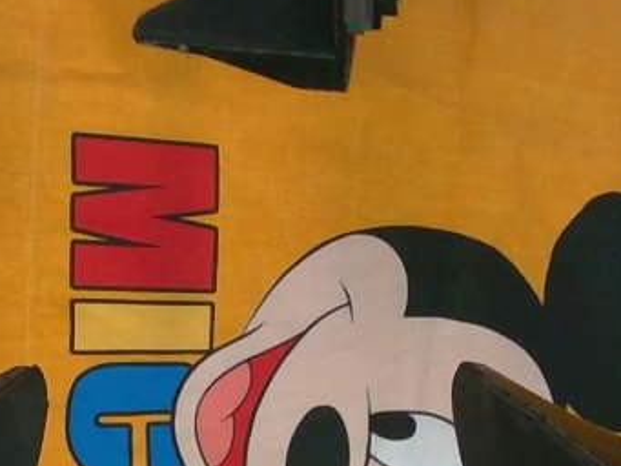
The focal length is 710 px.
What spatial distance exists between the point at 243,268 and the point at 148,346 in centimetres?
6.3

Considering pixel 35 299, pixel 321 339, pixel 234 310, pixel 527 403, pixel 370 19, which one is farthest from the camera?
pixel 321 339

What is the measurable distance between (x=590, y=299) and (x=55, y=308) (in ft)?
1.131

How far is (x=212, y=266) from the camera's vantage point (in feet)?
1.187

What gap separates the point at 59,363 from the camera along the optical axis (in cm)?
32.9

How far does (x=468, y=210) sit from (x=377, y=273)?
0.231 ft

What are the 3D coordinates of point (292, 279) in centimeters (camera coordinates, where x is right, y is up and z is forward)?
(-1.0, -2.5, 38.2)

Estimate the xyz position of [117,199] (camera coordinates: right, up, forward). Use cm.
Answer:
(-9.4, 1.6, 34.0)

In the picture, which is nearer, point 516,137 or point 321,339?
point 321,339

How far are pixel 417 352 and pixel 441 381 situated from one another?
26 millimetres

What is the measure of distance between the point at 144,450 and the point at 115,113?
0.168m

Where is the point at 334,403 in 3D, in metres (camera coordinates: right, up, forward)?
(0.013, -0.096, 0.397)

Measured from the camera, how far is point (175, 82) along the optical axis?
0.351m

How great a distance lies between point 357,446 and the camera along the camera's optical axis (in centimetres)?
40.6

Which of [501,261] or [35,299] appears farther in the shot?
[501,261]

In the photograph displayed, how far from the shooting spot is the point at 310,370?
0.388 metres

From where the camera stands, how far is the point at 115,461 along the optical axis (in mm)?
341

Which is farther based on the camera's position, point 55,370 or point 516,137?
point 516,137

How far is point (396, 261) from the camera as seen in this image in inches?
16.24

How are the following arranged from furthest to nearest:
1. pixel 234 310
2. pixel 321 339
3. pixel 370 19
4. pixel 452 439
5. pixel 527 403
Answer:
1. pixel 452 439
2. pixel 321 339
3. pixel 234 310
4. pixel 370 19
5. pixel 527 403

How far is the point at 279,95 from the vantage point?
14.78 inches

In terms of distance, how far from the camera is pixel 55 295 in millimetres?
328

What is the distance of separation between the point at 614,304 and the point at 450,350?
0.137 meters
